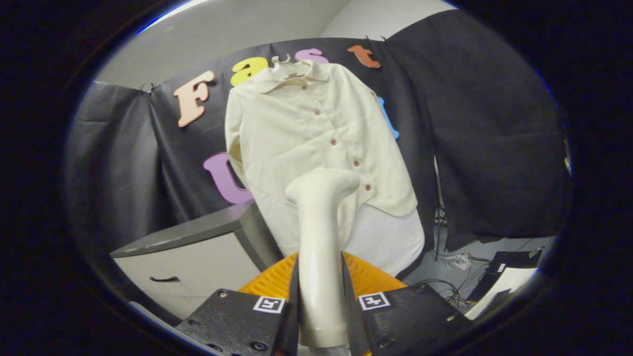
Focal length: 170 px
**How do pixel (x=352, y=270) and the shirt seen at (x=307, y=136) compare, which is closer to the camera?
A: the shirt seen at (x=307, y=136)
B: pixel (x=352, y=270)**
B

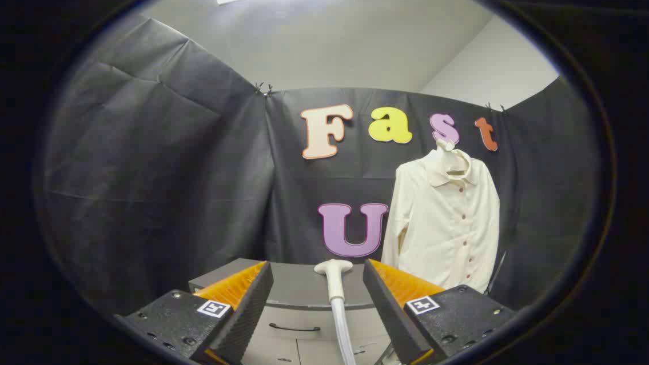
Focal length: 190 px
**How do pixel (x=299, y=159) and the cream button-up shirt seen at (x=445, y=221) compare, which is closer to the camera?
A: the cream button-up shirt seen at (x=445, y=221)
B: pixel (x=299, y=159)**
A

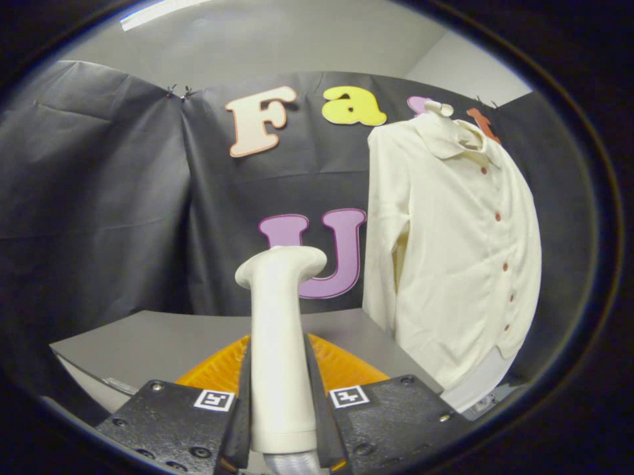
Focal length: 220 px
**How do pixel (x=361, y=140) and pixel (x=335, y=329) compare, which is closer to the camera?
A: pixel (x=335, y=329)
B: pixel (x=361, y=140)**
A

